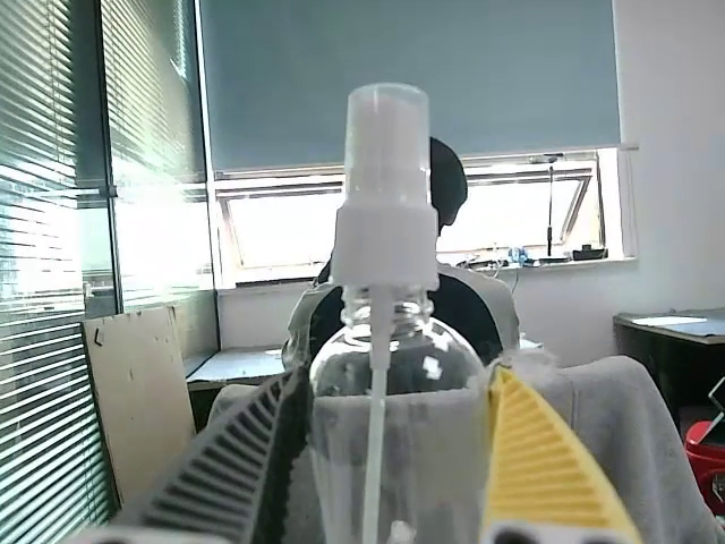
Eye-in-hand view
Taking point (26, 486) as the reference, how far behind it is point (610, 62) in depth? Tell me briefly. The range offset of point (610, 62) beyond point (26, 486) is 53.0 in.
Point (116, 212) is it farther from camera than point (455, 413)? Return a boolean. True
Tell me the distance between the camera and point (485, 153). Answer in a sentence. From the viewpoint of this photo, point (485, 153) is 90.0 in away.
